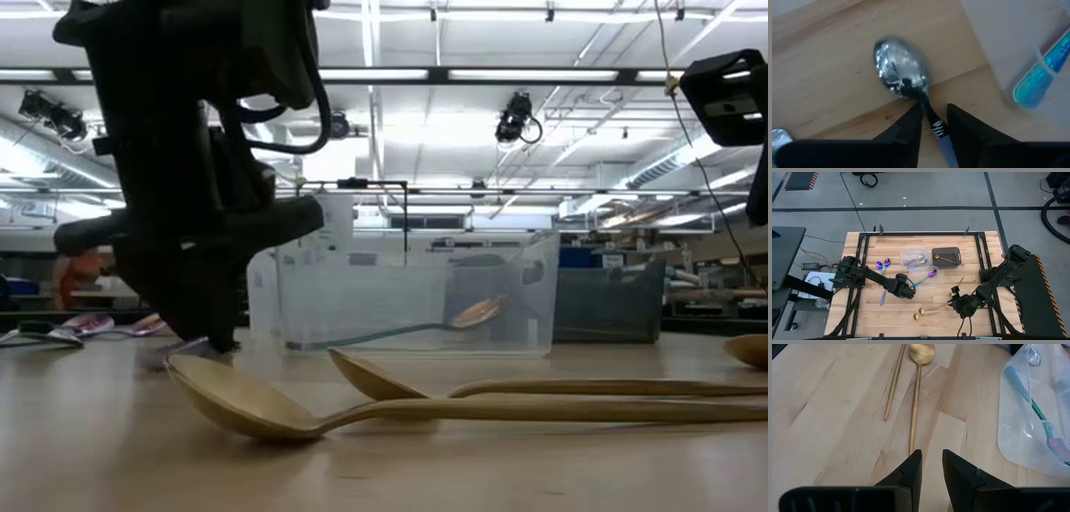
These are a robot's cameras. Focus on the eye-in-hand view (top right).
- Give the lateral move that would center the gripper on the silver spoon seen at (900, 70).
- Left 2.2 cm.
